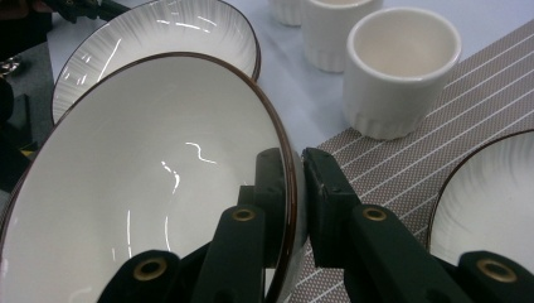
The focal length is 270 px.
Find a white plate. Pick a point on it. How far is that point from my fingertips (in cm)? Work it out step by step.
Where the fingertips would meet: pixel (288, 167), depth ≈ 11.2 cm
White plate: pixel (200, 27), depth ≈ 26.7 cm
Forward = object depth - fingertip depth = 26.7 - 11.2 = 15.5 cm
Right of the fingertips ≈ -7.3 cm
Down from the fingertips ≈ -12.8 cm
Total distance = sqrt(forward^2 + right^2 + down^2) = sqrt(15.5^2 + (-7.3)^2 + (-12.8)^2) = 21.4 cm
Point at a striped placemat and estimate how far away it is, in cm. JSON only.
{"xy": [397, 171], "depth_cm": 19.7}
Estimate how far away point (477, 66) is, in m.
0.225
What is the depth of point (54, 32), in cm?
34.1
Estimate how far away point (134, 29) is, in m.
0.273
